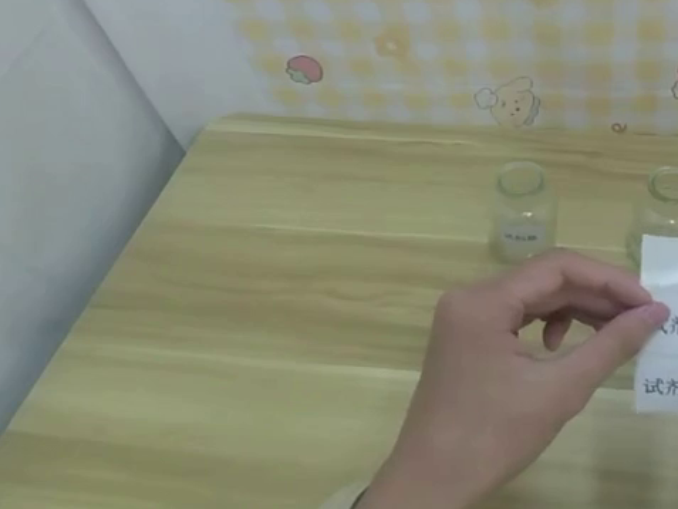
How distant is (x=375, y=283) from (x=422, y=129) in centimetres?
20.8

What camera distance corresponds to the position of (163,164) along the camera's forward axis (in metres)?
0.770

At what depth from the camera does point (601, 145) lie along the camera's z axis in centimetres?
63.4

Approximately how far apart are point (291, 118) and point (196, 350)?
0.293 metres

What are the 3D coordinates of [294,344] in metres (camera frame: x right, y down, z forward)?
(-0.032, 0.080, 0.579)

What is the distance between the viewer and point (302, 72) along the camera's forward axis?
2.269ft

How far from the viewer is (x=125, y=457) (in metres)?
0.558

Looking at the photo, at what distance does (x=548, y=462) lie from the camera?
0.456 metres

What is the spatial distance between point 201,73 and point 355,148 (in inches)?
6.60

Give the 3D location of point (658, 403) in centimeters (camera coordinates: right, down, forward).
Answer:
(14.0, 7.6, 27.9)

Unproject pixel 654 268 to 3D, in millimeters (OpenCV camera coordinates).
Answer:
(139, 9, 277)

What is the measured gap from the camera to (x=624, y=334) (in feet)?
0.855

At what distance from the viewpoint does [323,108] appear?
72.4 centimetres

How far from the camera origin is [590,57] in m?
0.560

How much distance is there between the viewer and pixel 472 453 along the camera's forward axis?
26.0 cm
